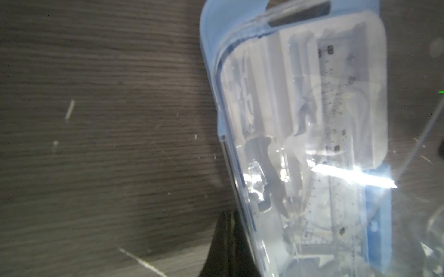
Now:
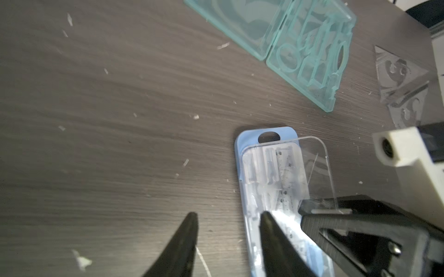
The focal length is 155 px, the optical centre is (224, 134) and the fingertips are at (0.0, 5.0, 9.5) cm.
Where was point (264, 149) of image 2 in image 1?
[287, 40]
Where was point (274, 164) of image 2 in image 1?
[313, 82]
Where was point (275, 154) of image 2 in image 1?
[315, 53]
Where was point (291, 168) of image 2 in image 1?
[355, 88]
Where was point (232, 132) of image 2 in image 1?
[187, 7]
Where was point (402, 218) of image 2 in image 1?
out of view
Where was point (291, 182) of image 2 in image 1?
[353, 123]
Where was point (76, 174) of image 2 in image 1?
out of view
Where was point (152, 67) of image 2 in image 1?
out of view
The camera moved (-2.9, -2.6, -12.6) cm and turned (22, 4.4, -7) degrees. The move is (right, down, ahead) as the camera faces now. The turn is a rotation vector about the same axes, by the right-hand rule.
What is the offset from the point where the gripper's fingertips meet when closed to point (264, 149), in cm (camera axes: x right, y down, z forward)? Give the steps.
Same point in image 1: (287, 40)
Lens distortion: small, but non-square pixels can throw off triangulation
Depth ≈ 21.0 cm
Right of the camera ≈ 5.5 cm
Down from the camera ≈ 1.9 cm
From the fingertips = (right, down, depth) − fingertips = (5.5, 1.9, 21.0) − (0.0, 5.0, 9.5) = (5.5, -3.1, 11.5) cm
Is that point where the fingertips would close? no
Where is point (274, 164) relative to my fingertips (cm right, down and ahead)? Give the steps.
Same point in image 1: (313, 82)
Lens distortion: small
Corrected for the turn = (313, 82) rotated by (-22, -4.4, 7) degrees = (296, 154)
Disparity in x = 296 − 274 = 22 px
Pixels from centre = 296 − 224 = 72 px
Depth = (focal length × move right − pixels from centre × move ahead) / disparity = (155 × (-2.9) − 72 × (-12.6)) / 22 = (-449.5 − (-907.2)) / 22 = 457.7 / 22 = 20.8 cm
Right of the camera ≈ 6.8 cm
Down from the camera ≈ 3.7 cm
From the fingertips = (right, down, depth) − fingertips = (6.8, 3.7, 20.8) − (0.0, 5.0, 9.5) = (6.8, -1.3, 11.3) cm
Is that point where the fingertips would close? no
